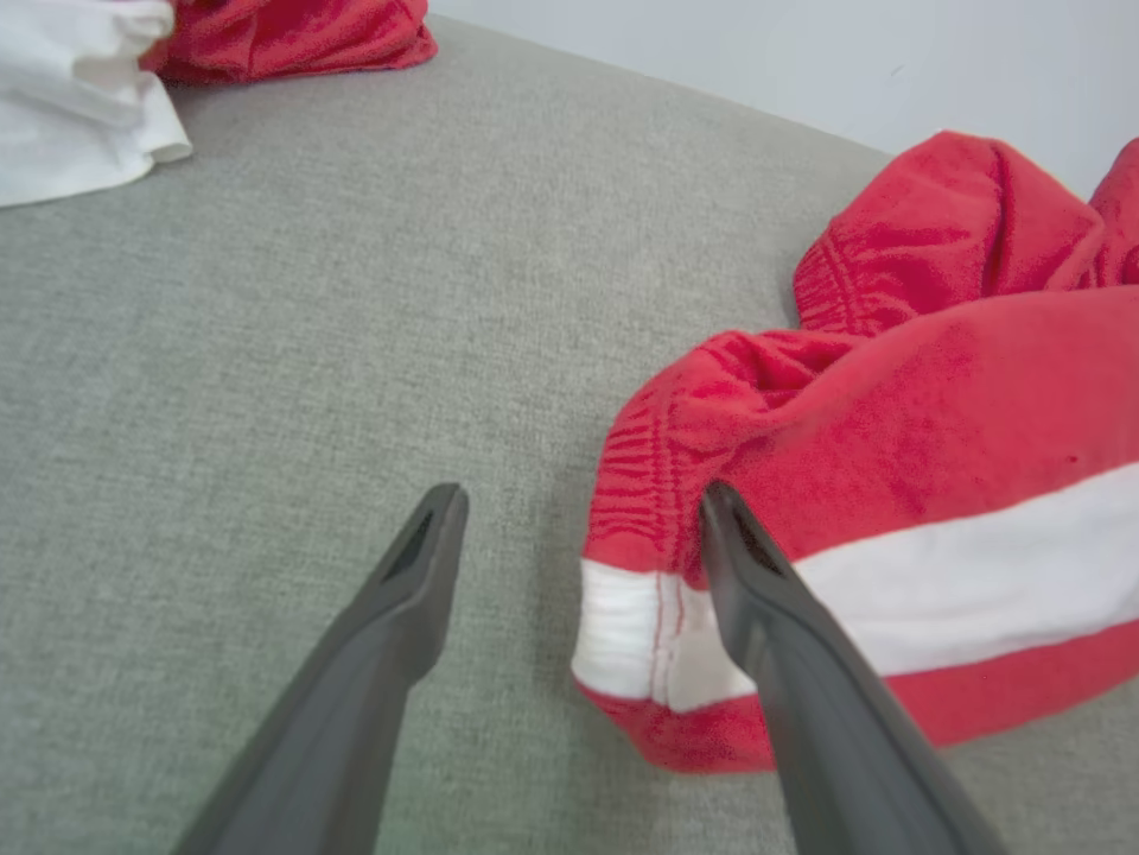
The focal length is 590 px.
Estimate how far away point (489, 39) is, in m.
0.30
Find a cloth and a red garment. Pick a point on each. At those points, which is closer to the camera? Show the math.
Cloth: pixel (1029, 488), depth ~ 11.6 cm
Red garment: pixel (243, 39), depth ~ 18.9 cm
Compare the depths: 11.6 < 18.9
Closer to the camera: cloth
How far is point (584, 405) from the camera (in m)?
0.14
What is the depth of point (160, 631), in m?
0.10
